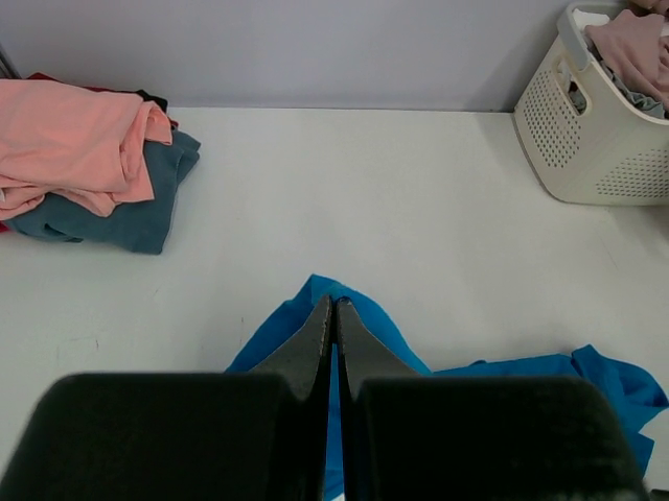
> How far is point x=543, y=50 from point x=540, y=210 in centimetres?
27.7
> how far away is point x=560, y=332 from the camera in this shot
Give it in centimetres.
55.9
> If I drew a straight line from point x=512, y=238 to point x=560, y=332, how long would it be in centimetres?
15.4
